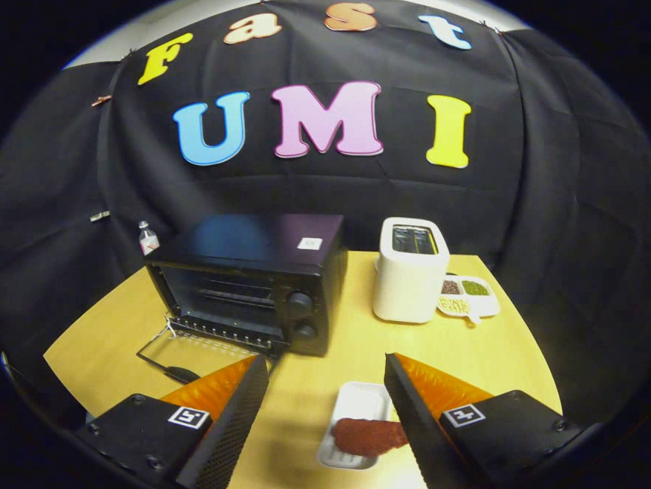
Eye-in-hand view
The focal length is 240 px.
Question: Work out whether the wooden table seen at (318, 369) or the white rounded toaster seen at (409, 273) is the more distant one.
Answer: The white rounded toaster is farther.

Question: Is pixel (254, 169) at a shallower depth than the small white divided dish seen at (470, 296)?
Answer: Nope

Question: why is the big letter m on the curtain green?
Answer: the big m isn't green, it's a pinkish purple.

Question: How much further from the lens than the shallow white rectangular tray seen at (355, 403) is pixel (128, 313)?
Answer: Something like 228 millimetres.

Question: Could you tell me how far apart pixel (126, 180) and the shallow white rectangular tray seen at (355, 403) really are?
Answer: The distance is about 1201 millimetres.

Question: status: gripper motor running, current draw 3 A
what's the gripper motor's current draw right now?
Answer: the gripper motor is drawing 3 A.

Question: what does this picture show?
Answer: a gripper's view of a table with a toaster oven, a toaster and some dishes, in front of a black curtain with colorful letters.

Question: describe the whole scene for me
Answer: a light wooden table stands in front of a black curtain with colorful letters on it. on the table there's a black toaster oven with its door open, a white toaster, a divided dish and a white tray holding something reddish-brown. two gripper fingers with orange parts reach in from the bottom.

